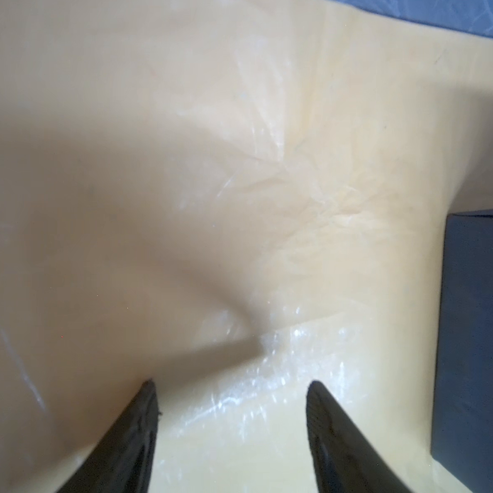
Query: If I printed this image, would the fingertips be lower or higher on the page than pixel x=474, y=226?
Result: lower
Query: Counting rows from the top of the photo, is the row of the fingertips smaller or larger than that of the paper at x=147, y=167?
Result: larger
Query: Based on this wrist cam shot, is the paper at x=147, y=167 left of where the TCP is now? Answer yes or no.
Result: yes
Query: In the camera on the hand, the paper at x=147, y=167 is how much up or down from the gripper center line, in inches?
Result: up: 2.6 inches
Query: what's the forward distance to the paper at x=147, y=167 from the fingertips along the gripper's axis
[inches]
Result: 1.0 inches
